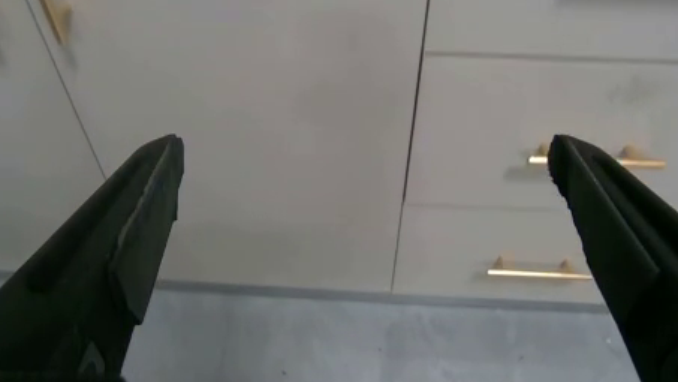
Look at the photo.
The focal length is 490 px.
What is the distance between the camera and the spot at pixel (448, 146)? (in cm) No need to be exact.
Answer:
I'd estimate 54 cm.
Quick one: the spot at pixel (98, 3) or the spot at pixel (315, 219), which is farther out from the camera?
Answer:
I think the spot at pixel (315, 219).
how far between the spot at pixel (361, 252) and the spot at pixel (484, 44)
(in cm) No need to be exact.
Answer:
I get 33 cm.
Compare the depth of the spot at pixel (484, 44) and the spot at pixel (439, 346). Which is farther?
Answer:
I think the spot at pixel (439, 346).
Any idea how far the spot at pixel (439, 346) is from the spot at pixel (229, 295)? (in cm) No need to be exact.
Answer:
The distance is about 36 cm.
